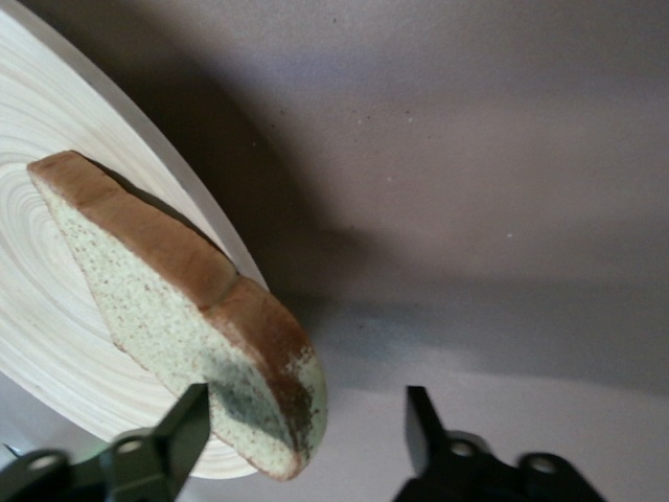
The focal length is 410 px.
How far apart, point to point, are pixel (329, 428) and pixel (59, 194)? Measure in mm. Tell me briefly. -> Best guess: 187mm.
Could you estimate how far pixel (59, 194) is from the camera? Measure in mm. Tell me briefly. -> Somewhere near 145mm.
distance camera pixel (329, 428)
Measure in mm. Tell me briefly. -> 243mm or so.
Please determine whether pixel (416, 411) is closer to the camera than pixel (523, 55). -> No.
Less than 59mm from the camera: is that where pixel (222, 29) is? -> No.
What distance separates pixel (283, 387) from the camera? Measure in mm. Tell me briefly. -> The camera is 117mm from pixel (283, 387).
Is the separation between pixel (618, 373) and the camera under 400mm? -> Yes.
